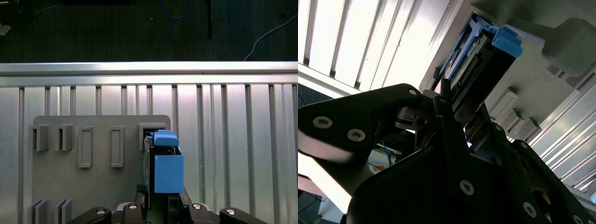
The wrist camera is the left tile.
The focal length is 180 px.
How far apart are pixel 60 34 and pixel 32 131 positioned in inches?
41.24

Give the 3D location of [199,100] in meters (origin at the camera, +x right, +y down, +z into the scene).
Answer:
(0.080, -0.023, 0.293)

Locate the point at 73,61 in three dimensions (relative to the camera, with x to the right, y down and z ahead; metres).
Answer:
(-0.450, -0.315, 1.093)

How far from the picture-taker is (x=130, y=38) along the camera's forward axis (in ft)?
3.637

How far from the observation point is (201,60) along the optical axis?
1132mm

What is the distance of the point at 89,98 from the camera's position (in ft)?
0.932

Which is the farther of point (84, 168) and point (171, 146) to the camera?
point (84, 168)

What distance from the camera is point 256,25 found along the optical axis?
1159 mm

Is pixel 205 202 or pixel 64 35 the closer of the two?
pixel 205 202

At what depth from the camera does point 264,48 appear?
115.4cm

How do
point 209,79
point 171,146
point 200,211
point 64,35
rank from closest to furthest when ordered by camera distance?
point 200,211
point 171,146
point 209,79
point 64,35

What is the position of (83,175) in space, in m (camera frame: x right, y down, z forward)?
(-0.097, 0.090, 0.270)

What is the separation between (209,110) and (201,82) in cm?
4.5

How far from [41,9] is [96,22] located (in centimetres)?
33.7

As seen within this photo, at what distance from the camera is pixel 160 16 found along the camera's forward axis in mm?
1123

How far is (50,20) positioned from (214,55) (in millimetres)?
1016

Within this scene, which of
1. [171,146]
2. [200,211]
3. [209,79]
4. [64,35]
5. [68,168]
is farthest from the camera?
[64,35]

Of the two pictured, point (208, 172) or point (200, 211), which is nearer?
point (200, 211)

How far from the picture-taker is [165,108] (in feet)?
0.947

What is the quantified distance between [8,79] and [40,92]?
52 mm

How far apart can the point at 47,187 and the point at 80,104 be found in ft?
0.431

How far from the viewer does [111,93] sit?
0.938 ft

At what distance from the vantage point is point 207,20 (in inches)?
44.90
